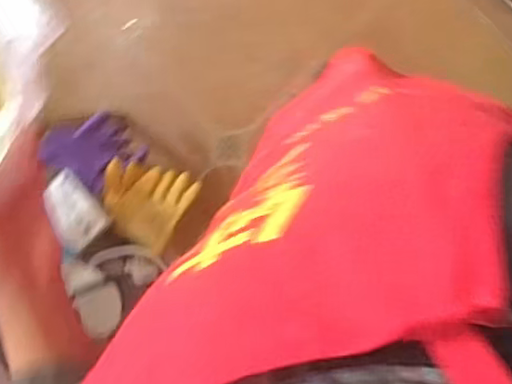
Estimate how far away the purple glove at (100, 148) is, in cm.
114.2
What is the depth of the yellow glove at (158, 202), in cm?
113.0
